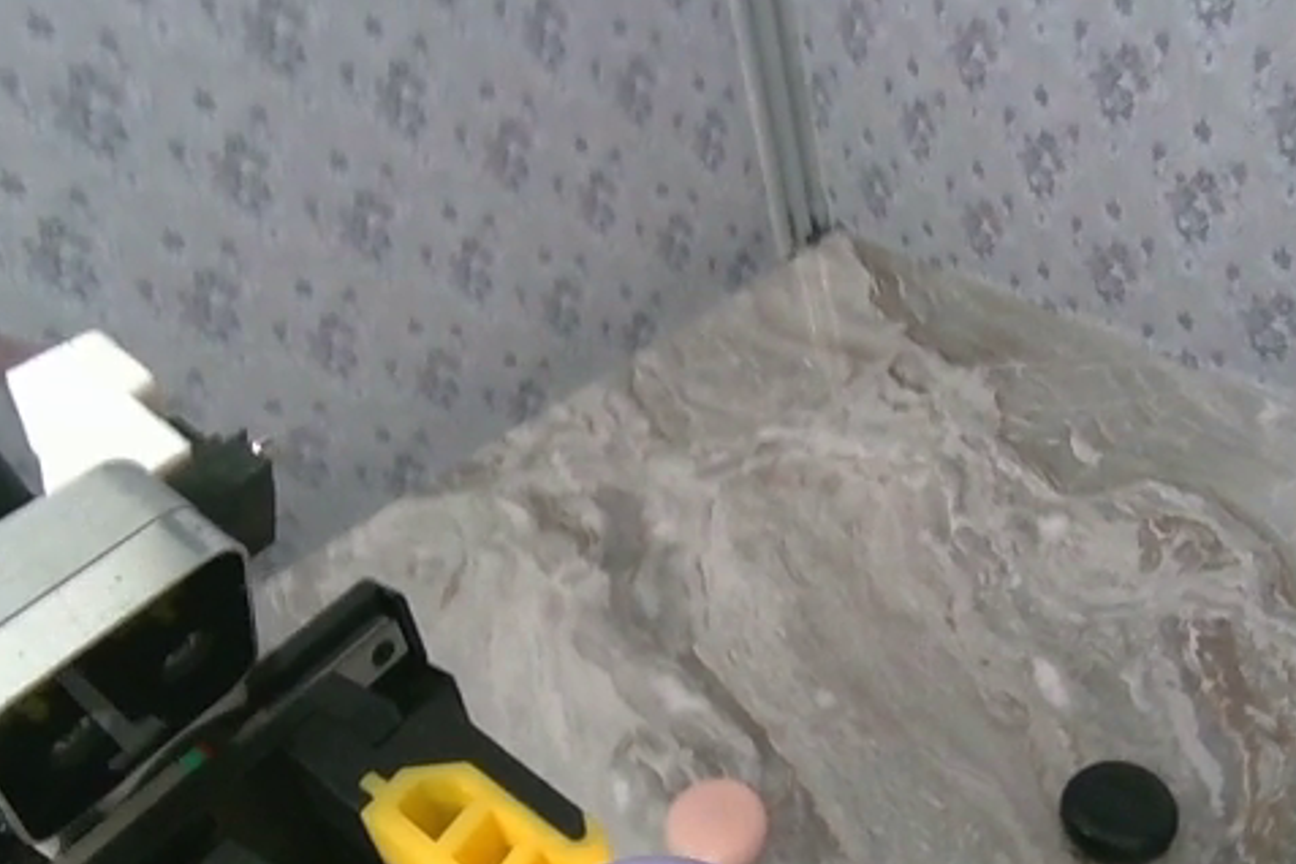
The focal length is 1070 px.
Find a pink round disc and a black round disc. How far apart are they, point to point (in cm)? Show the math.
Pink round disc: at (718, 821), depth ≈ 49.6 cm
Black round disc: at (1120, 811), depth ≈ 45.7 cm
Gap in the image plane ≈ 17.5 cm
Depth gap = 49.6 − 45.7 = 3.9 cm
Distance = √(gap in the image plane² + depth gap²) = √(17.5² + 3.9²) = 17.9 cm
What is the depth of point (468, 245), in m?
0.781
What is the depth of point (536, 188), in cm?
79.5
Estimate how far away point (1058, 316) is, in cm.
75.6
